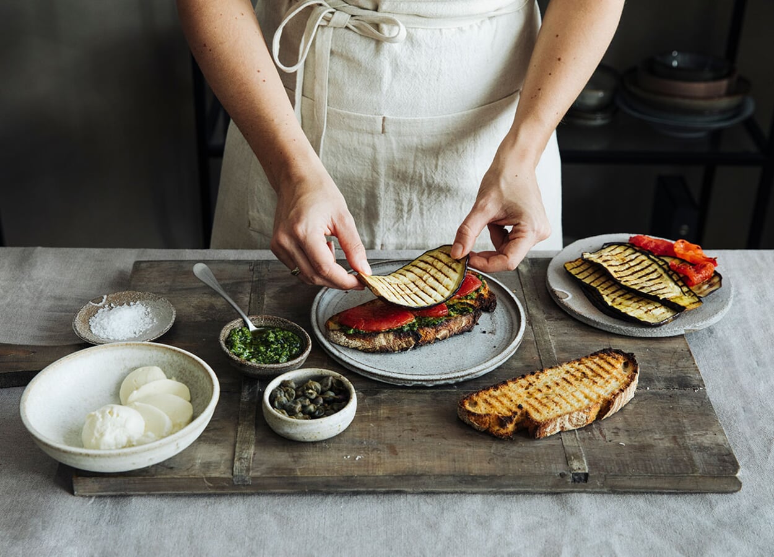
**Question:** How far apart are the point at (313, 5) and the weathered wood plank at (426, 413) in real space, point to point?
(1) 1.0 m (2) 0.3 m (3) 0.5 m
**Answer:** (3)

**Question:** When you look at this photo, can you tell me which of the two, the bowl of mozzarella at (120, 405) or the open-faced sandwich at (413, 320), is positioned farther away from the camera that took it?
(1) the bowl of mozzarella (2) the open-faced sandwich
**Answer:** (2)

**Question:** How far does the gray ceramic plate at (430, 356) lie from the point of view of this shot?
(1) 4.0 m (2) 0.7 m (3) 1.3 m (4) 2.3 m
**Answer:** (3)

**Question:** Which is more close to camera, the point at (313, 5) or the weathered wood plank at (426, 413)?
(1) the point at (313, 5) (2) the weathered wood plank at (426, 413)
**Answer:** (2)

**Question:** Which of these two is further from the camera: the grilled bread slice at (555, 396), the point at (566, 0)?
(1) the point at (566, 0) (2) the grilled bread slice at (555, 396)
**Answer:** (1)

